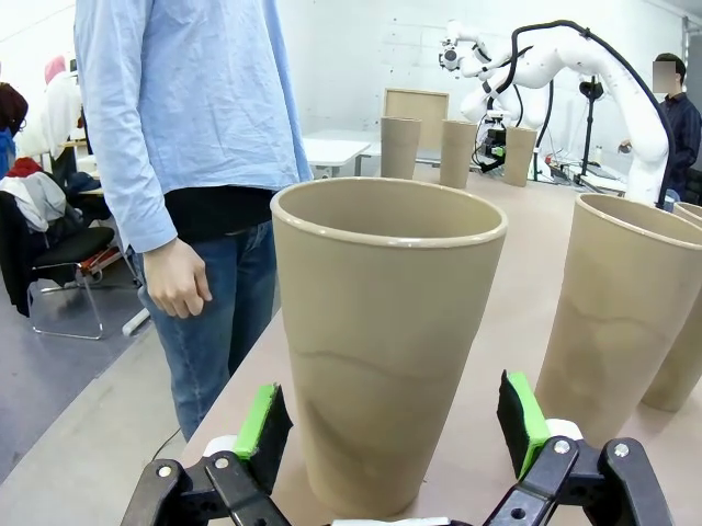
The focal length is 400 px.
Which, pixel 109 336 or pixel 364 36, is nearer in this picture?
pixel 109 336

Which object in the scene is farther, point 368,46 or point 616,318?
point 368,46

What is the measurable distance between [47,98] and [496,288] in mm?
4525

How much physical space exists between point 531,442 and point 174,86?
0.597 metres

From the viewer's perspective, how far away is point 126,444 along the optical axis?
44.88 inches

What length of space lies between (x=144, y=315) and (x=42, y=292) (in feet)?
3.216

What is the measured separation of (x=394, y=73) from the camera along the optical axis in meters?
3.451

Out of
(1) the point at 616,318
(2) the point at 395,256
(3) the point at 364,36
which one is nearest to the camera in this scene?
(2) the point at 395,256

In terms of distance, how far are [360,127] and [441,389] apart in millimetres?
3854

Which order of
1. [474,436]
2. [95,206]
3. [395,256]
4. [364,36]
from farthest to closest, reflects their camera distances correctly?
1. [364,36]
2. [95,206]
3. [474,436]
4. [395,256]

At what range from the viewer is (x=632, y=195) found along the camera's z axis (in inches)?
35.18

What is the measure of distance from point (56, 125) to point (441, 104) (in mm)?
3684

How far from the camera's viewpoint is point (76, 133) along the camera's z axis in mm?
3060

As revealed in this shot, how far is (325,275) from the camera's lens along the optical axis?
0.109m

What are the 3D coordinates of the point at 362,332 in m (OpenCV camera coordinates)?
(0.003, 0.018, 0.114)

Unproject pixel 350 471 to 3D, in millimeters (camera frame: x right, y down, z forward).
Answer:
(-1, 84, 152)

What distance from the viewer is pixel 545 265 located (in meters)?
0.499

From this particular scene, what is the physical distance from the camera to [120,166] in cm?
44.6

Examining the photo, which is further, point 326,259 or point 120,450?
point 120,450

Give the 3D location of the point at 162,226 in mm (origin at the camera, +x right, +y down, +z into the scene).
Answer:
(-262, -61, 504)

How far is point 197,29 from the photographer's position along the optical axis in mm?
477

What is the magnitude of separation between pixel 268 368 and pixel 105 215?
248.9 cm

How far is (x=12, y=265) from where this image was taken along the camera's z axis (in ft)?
4.786
